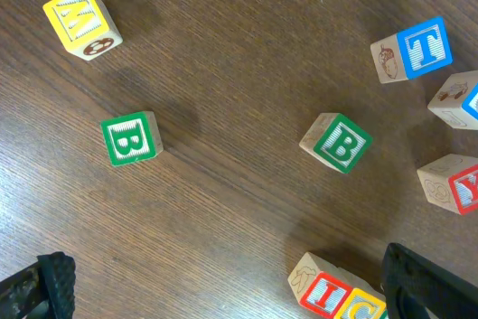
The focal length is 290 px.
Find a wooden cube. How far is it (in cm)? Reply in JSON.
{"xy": [456, 179], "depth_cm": 19.9}
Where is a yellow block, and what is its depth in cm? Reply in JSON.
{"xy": [360, 312], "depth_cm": 21.3}
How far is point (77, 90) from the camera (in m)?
0.210
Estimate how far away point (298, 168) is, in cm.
22.4
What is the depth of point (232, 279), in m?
0.238
